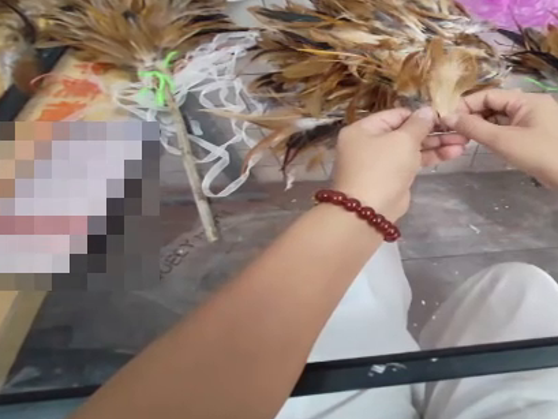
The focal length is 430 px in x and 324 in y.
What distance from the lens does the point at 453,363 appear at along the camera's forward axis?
0.863 ft

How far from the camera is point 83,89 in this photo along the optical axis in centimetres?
46.2

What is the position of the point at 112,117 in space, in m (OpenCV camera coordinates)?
(-0.143, -0.111, 0.439)

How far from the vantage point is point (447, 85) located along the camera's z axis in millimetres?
274

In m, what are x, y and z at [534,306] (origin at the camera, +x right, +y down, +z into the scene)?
(0.300, 0.161, 0.494)

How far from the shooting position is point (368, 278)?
1.576 ft

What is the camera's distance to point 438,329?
55.3 centimetres

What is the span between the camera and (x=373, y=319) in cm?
47.8

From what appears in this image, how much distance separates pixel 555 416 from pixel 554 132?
0.339 m

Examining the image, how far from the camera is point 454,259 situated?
41.86 inches

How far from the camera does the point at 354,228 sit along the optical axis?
256 mm

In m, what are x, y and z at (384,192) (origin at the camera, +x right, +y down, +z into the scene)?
(0.061, -0.012, 0.259)

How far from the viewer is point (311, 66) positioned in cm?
35.1
